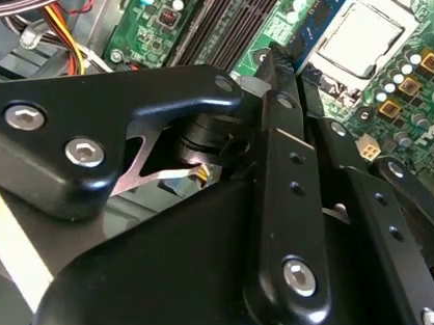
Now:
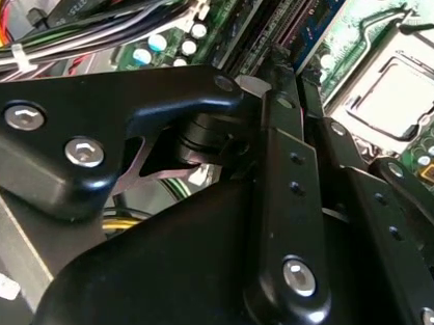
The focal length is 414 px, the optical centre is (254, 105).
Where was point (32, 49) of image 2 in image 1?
out of view
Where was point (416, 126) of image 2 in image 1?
[374, 66]
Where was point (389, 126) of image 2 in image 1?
[352, 65]
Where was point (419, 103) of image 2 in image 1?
[376, 44]
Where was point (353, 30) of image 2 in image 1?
out of view
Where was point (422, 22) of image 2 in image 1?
out of view
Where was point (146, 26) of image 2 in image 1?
out of view
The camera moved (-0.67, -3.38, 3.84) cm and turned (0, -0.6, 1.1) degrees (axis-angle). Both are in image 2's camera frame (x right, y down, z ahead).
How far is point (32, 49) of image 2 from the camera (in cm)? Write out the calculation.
In image 1: out of view, so can't triangulate
Estimated depth ≈ 11.0 cm
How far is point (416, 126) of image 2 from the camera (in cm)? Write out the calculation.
In image 1: (374, 66)
Lens distortion: small
Corrected for the turn = (374, 66) rotated by (0, 0.6, -1.1) degrees = (378, 64)
Shift in y = 64 - 126 = -62 px
Pixels from centre = 64 - 105 = -41 px
Depth = (focal length × move down - pixels from centre × move ahead) / shift = (414 × (-3.38) - (-41) × 3.84) / (-62) = (-1399.32 - (-157.44)) / (-62) = -1241.88 / (-62) = 20.0 cm
